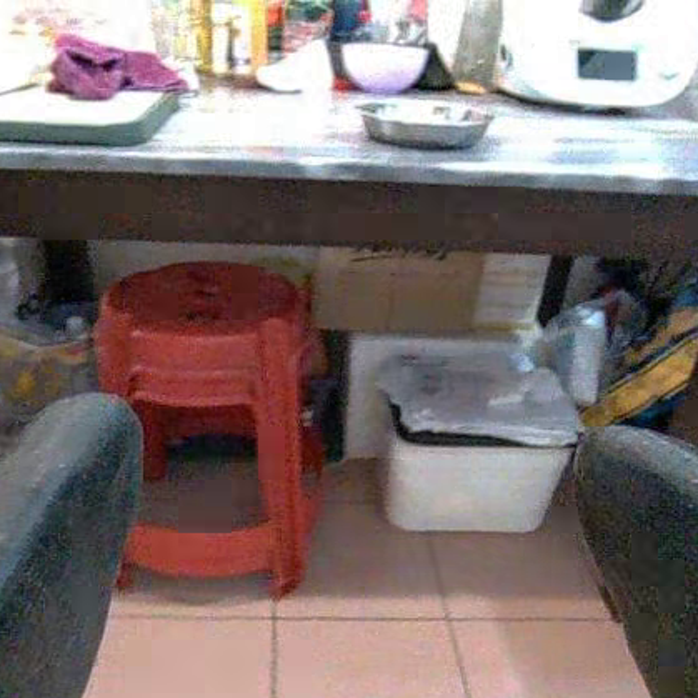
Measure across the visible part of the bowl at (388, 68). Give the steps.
Actual size: about 12.3 cm
Opposite edges: (344, 66), (422, 71)
Apparent size = sqrt((422 - 344)^2 + (71 - 66)^2) = 78 px
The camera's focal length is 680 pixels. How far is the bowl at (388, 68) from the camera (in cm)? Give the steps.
Distance = focal length * actual size / apparent size = 680 * 12.3 / 78 = 107.2 cm
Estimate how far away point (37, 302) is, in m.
1.245
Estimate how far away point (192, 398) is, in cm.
89.9
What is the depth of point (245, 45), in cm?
101.9
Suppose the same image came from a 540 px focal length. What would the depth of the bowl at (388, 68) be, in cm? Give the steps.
Distance = focal length * actual size / apparent size = 540 * 12.3 / 78 = 85.2 cm
